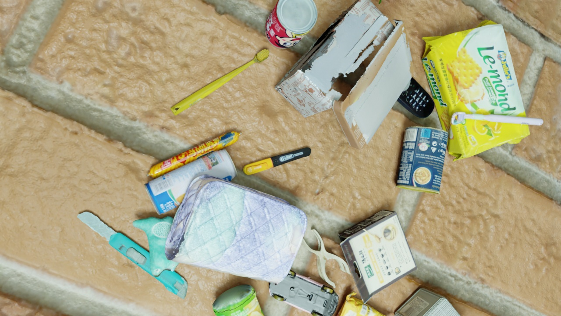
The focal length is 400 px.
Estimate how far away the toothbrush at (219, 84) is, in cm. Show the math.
Opposite edges: (172, 111), (269, 51)
Physical size across the view ≈ 18.7 cm
Size in the image = √((269 − 172)² + (111 − 51)²) = 114 px
Depth = focal length × physical size / size in the image = 400 × 18.7 / 114 = 65.6 cm
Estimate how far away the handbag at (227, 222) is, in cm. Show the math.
Opposite edges: (175, 213), (298, 251)
Physical size across the view ≈ 19.5 cm
Size in the image = √((298 − 175)² + (251 − 213)²) = 129 px
Depth = focal length × physical size / size in the image = 400 × 19.5 / 129 = 60.5 cm
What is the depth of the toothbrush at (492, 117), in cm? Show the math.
Opposite edges: (451, 118), (542, 119)
Physical size across the view ≈ 16.2 cm
Size in the image = √((542 − 451)² + (119 − 118)²) = 91 px
Depth = focal length × physical size / size in the image = 400 × 16.2 / 91 = 71.2 cm
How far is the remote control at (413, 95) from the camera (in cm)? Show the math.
Opposite edges: (406, 87), (432, 111)
Physical size across the view ≈ 6.6 cm
Size in the image = √((432 − 406)² + (111 − 87)²) = 35 px
Depth = focal length × physical size / size in the image = 400 × 6.6 / 35 = 75.4 cm
